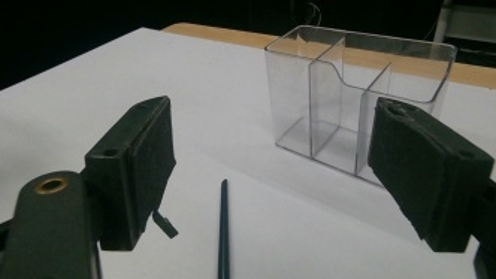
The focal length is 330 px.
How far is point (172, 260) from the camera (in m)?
0.229
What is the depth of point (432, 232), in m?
0.076
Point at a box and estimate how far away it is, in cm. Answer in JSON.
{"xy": [347, 102], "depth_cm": 23.4}
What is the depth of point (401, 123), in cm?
8.6
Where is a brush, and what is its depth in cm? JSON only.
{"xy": [223, 239], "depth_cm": 23.5}
